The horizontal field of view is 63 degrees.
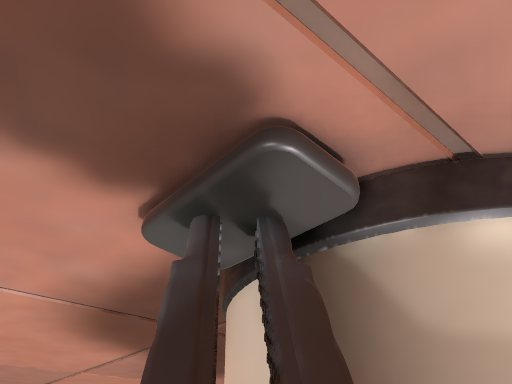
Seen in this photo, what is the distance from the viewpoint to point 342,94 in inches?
5.24

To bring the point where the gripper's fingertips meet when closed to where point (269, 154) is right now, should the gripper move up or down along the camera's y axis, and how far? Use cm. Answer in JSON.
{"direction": "up", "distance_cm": 3.0}

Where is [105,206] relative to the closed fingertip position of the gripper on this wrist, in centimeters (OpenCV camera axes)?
(-6.2, -1.1, 2.3)

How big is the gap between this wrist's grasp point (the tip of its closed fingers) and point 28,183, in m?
0.09

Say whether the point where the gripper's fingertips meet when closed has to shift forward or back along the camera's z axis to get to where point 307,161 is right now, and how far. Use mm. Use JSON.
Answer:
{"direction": "back", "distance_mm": 29}

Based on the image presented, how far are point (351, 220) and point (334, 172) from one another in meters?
0.03

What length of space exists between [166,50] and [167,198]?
0.07 m

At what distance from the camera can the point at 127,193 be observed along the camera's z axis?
0.595ft

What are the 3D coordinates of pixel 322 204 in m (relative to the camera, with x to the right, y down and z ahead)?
(0.025, 0.005, 0.156)

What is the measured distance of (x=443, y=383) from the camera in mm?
126

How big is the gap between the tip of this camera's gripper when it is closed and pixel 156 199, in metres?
0.04

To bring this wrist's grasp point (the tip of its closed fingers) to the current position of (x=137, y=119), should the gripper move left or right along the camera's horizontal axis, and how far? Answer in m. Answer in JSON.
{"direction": "left", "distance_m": 0.033}

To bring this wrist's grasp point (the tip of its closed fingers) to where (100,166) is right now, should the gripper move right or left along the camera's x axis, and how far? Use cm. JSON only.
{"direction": "left", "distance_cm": 5.4}

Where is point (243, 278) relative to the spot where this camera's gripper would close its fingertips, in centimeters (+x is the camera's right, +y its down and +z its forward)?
(0.1, 2.5, 3.4)

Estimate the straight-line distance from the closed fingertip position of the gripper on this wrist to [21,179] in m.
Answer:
0.09

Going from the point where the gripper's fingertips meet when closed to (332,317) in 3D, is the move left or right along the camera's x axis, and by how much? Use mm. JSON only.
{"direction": "right", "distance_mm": 36}

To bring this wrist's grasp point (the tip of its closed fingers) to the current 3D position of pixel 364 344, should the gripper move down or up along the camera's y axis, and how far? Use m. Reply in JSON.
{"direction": "down", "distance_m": 0.035}

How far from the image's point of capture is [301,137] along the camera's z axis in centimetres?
13.7

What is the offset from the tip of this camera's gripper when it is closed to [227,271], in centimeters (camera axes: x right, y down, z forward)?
(-0.8, 2.6, 6.0)

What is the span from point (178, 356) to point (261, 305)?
4.6 cm
